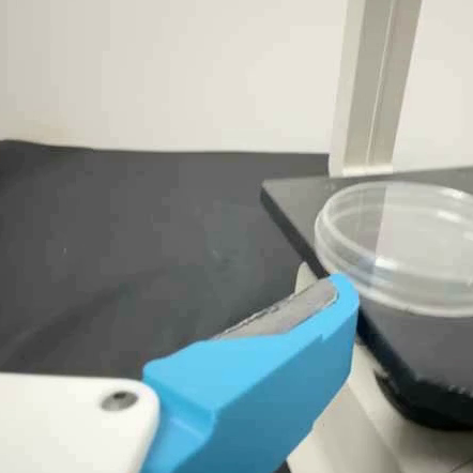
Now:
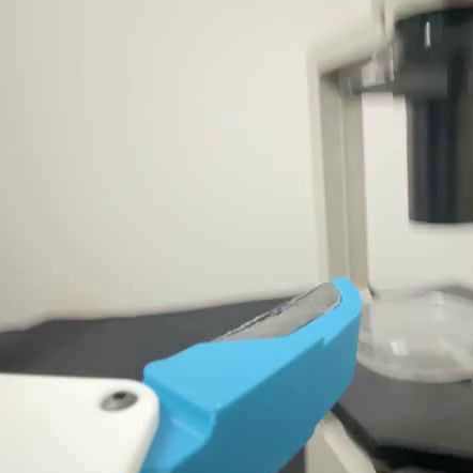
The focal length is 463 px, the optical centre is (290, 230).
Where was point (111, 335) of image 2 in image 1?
[79, 168]
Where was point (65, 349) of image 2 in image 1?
[27, 176]
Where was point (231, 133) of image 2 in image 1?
out of view
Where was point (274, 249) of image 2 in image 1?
[268, 99]
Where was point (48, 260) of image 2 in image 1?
[7, 72]
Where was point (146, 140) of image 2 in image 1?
out of view
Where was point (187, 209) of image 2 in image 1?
[172, 33]
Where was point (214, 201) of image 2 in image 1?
[205, 29]
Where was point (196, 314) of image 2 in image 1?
[175, 159]
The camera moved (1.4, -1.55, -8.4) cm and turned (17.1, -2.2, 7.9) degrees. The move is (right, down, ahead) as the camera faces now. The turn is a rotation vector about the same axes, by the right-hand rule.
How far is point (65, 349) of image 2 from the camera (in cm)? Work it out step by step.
Match in image 1: (27, 176)
Lens distortion: small
With the camera's turn undone = (27, 176) rotated by (-17.1, 2.2, -7.9) degrees = (49, 351)
Parallax in x = 49 - 65 = -16 px
Pixels from centre = 49 - 290 = -241 px
Depth = (focal length · move right - pixels from centre · move ahead) / parallax = (463 · 1.4 - (-241) · (-8.4)) / (-16) = (648.2 - 2024.4) / (-16) = -1376.2 / (-16) = 86.0 cm
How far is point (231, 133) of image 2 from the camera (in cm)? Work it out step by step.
Match in image 1: out of view, so can't triangulate
Depth by eye ≈ 100.8 cm
